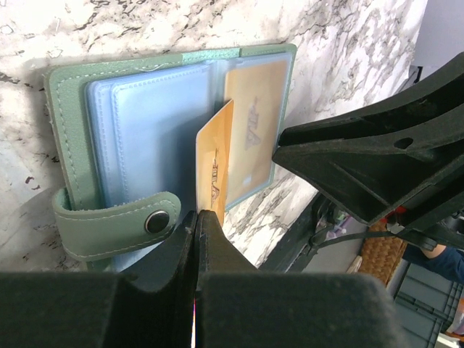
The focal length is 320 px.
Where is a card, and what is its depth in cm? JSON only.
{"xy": [255, 83], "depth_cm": 17.6}
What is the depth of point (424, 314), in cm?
210.4
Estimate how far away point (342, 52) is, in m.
0.283
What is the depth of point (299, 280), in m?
0.033
